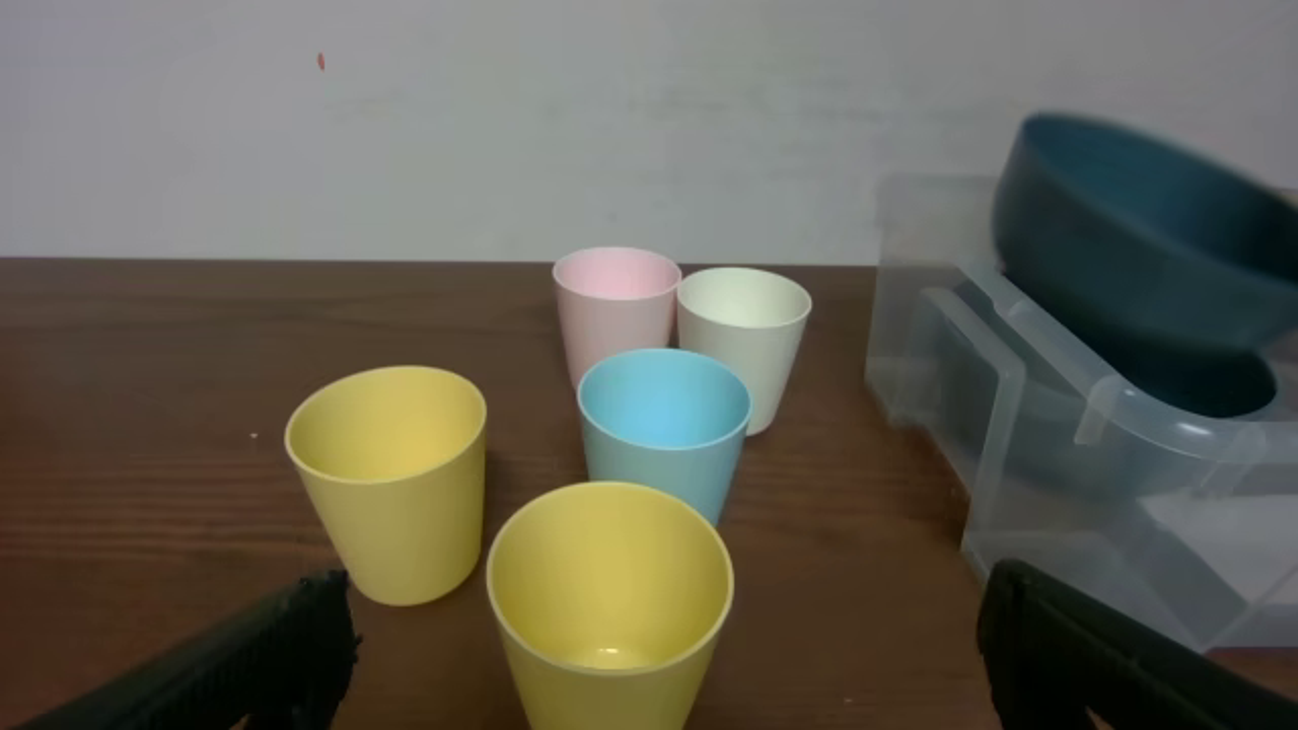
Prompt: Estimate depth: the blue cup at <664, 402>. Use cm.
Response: The distance from the camera to the blue cup at <664, 402> is 32.2 cm.

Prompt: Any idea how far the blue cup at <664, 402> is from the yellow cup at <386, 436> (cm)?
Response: The distance of the blue cup at <664, 402> from the yellow cup at <386, 436> is about 12.8 cm.

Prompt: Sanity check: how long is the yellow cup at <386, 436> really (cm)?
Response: The real-world length of the yellow cup at <386, 436> comes to approximately 10.0 cm.

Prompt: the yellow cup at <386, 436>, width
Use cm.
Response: In reality, the yellow cup at <386, 436> is 6.6 cm wide.

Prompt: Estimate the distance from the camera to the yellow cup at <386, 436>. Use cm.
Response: The estimated depth of the yellow cup at <386, 436> from the camera is 29.3 cm.

